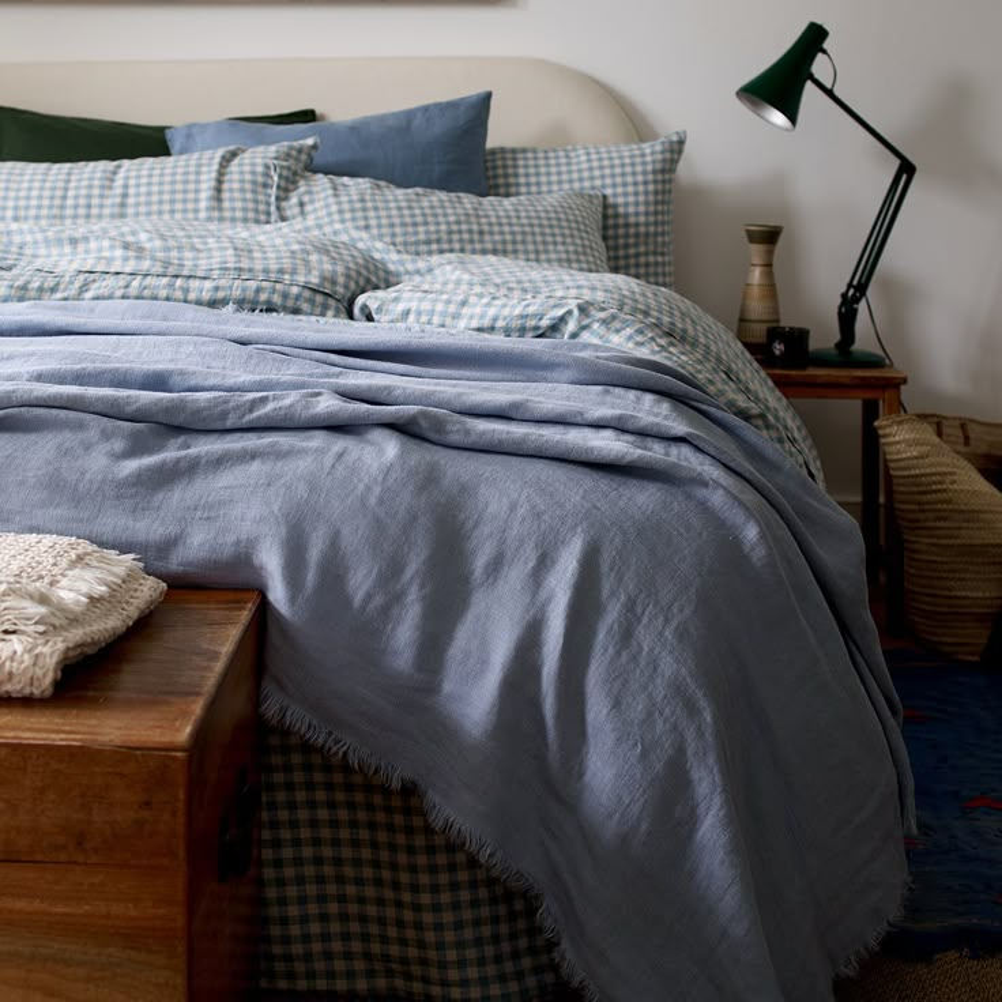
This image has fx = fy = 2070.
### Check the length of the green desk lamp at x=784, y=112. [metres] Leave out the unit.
0.49

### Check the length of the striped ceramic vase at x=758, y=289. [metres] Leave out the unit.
0.20

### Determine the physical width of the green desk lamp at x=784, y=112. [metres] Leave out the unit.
0.21

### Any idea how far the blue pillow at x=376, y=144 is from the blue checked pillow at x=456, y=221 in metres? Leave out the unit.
0.24

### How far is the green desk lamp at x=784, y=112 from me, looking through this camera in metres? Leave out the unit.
3.01

